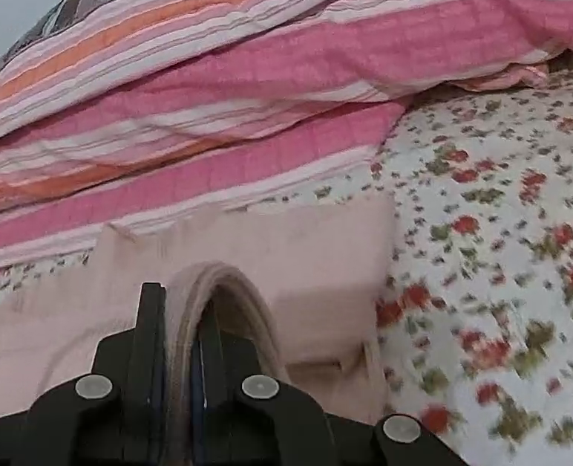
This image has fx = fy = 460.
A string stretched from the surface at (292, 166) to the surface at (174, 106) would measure 0.147 m.
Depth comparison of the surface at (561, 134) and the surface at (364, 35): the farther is the surface at (364, 35).
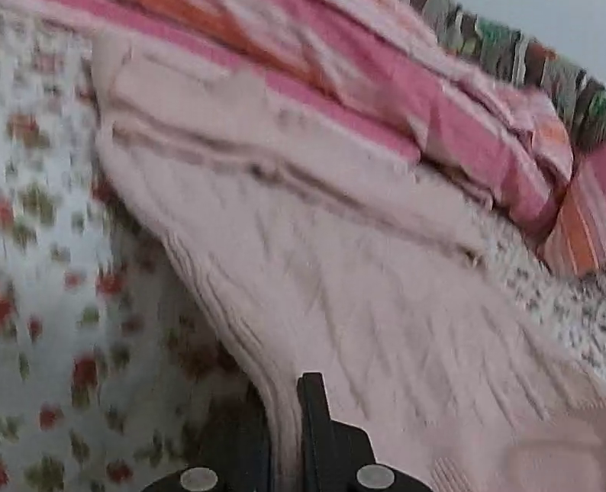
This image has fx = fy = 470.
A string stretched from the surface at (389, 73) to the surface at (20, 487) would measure 0.615 m.
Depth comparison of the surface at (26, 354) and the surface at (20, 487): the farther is the surface at (26, 354).
